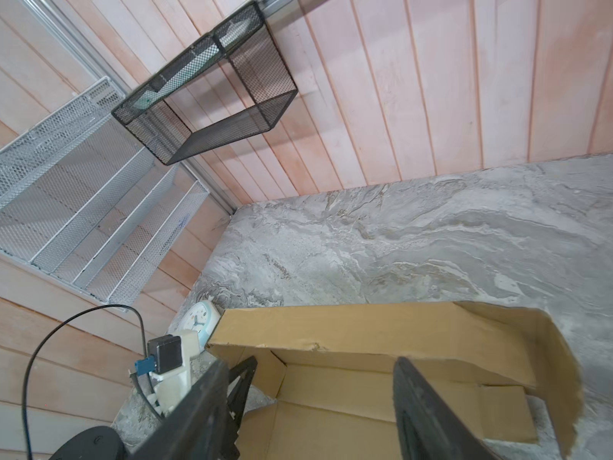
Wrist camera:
Comparing the surface at (77, 81) with the surface at (547, 298), the object at greater depth is the surface at (77, 81).
In camera coordinates, the surface at (365, 408) has a depth of 33.9 cm.
The surface at (142, 384) is at a depth of 27.5 cm.
The surface at (255, 84) lies at roughly 51.5 cm from the camera.
